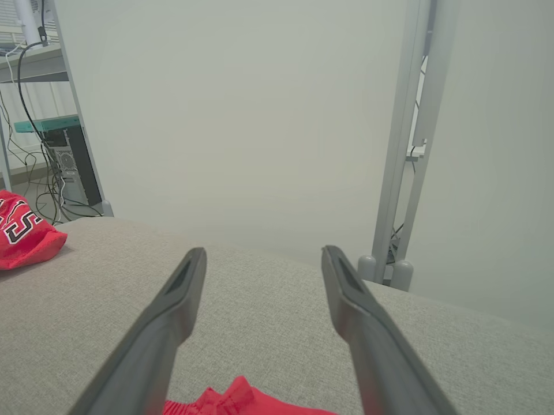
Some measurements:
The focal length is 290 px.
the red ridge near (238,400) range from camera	157 millimeters.
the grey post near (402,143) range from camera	531 millimeters.
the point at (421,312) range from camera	319 millimeters.
